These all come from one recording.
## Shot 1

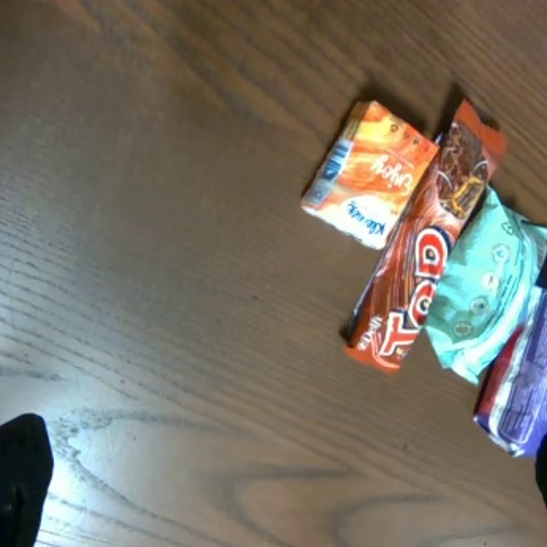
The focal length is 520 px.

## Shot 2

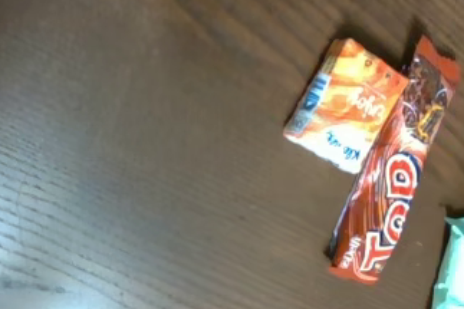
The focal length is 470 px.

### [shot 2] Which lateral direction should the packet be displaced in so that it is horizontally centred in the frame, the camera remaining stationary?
left

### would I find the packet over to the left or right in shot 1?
right

